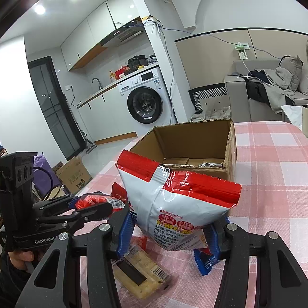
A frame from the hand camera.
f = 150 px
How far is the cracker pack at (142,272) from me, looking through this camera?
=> 16 cm
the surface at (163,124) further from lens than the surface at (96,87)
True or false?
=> False
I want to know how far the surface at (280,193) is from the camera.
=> 21 cm
